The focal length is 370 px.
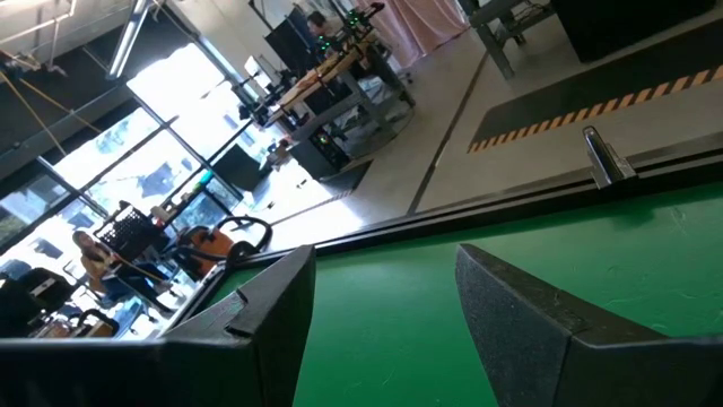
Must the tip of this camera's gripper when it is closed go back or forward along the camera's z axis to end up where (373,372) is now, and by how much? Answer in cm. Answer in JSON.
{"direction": "forward", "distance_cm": 21.6}

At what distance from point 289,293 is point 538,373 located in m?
0.05

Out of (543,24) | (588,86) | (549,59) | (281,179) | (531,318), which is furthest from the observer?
(281,179)

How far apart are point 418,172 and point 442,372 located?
211.6 centimetres

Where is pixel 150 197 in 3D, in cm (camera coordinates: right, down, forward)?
(-210.7, -6.9, 369.1)

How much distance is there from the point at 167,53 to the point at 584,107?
4075 mm

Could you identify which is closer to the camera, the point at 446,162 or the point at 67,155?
the point at 446,162

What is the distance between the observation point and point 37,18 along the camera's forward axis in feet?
10.17

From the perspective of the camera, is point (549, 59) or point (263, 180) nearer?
point (549, 59)

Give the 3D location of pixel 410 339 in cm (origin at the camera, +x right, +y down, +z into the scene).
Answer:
(4.7, 12.1, 32.7)

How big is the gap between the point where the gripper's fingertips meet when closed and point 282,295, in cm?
4.3

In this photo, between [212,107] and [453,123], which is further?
[212,107]

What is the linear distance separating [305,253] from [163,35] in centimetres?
482.4

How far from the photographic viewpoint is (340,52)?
279.5cm

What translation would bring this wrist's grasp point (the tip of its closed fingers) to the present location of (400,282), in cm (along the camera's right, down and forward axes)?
(3.6, 6.6, 28.9)

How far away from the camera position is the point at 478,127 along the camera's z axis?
2379mm

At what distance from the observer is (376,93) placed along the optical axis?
3368 millimetres

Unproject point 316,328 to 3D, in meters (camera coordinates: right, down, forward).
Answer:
(-0.048, 0.143, 0.420)

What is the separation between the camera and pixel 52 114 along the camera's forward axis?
11.371 feet

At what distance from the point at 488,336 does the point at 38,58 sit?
4.76 metres

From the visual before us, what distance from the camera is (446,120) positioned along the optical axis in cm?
269.4

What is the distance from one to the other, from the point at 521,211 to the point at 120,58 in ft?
14.74

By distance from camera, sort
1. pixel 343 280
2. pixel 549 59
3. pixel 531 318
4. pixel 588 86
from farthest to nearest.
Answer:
pixel 549 59, pixel 588 86, pixel 343 280, pixel 531 318

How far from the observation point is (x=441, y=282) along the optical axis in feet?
1.18

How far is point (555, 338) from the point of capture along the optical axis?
62mm

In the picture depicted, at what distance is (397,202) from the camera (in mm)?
2207

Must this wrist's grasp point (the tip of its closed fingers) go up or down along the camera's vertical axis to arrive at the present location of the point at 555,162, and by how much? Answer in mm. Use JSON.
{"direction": "up", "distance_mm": 211}
